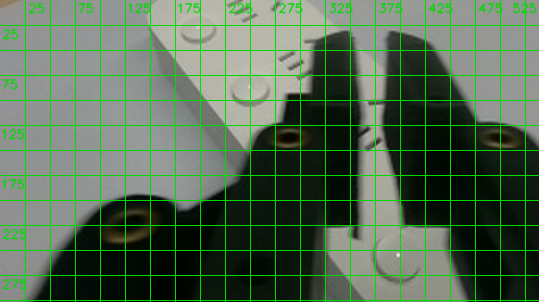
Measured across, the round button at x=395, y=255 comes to 1.4 centimetres.
